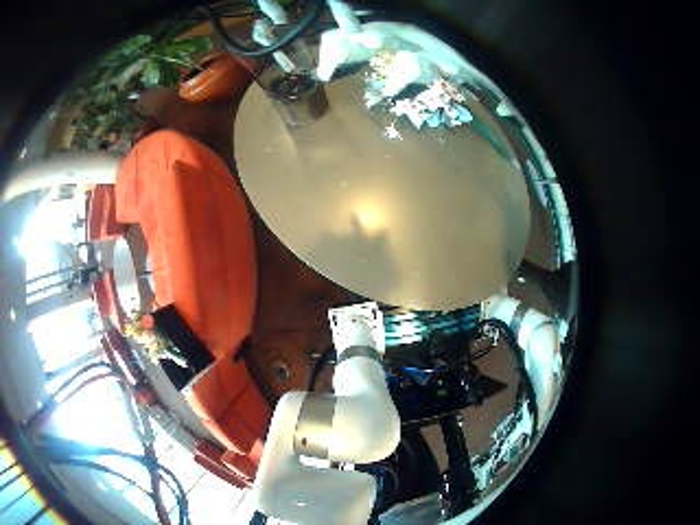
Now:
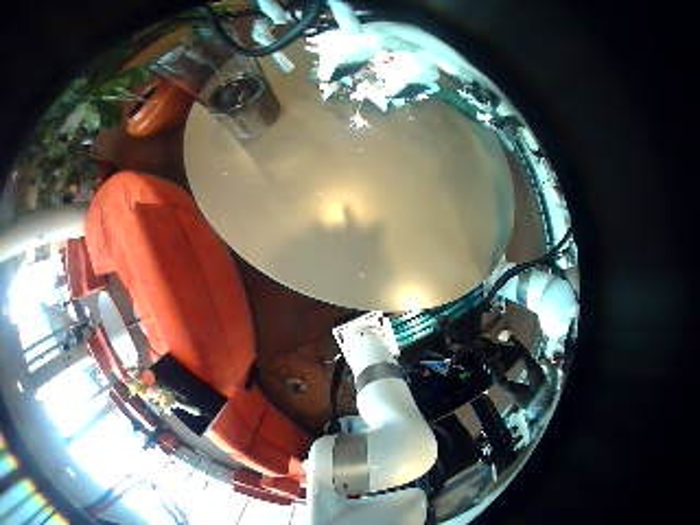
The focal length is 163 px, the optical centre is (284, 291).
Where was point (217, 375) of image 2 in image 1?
[212, 335]
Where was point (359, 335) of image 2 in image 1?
[351, 321]
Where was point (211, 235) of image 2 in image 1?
[238, 206]
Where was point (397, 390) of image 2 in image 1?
[373, 370]
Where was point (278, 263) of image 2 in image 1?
[296, 237]
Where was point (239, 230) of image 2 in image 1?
[270, 202]
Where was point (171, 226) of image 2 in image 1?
[204, 189]
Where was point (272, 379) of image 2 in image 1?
[260, 359]
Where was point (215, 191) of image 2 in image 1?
[257, 164]
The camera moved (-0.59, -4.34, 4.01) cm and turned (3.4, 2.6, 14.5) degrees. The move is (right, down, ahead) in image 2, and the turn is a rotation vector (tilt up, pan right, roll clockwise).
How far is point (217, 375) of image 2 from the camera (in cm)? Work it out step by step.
Match in image 1: (212, 335)
Lens distortion: too large to triangulate
Estimated depth ≈ 72.7 cm
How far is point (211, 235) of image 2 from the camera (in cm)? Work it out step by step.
Match in image 1: (238, 206)
Lens distortion: too large to triangulate
Estimated depth ≈ 91.7 cm
